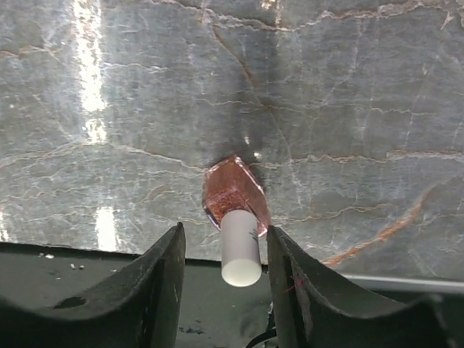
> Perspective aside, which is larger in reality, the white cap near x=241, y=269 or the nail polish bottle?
nail polish bottle
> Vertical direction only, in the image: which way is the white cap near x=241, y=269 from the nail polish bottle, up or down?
down
